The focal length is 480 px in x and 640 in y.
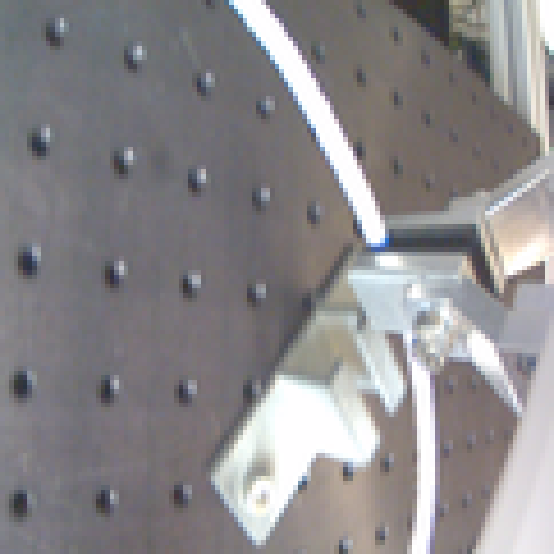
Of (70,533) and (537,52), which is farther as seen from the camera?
(537,52)

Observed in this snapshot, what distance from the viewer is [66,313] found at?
12.0cm

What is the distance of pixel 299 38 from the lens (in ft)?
0.568

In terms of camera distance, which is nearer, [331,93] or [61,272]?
[61,272]

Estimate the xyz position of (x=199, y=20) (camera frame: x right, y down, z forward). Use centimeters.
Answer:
(-2.5, -6.3, 14.7)

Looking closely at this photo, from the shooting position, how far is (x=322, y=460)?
175 millimetres

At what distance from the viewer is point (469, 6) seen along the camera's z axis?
1.404 m

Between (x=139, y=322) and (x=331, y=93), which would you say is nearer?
(x=139, y=322)

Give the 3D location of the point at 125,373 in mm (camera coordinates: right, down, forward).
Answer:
(-43, 20, 130)

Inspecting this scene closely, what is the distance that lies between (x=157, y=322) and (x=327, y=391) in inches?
2.05

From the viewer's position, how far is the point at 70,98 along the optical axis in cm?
12.1

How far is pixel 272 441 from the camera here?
0.515 feet

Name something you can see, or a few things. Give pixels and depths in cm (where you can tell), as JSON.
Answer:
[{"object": "cable", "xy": [304, 103]}, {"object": "small metal bracket", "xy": [290, 437], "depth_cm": 16.1}]

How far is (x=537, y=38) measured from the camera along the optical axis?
0.367 m

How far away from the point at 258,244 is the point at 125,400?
0.191ft

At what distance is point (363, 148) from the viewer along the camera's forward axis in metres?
0.195

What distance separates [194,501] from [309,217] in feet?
0.288

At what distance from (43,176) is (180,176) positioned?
0.137ft
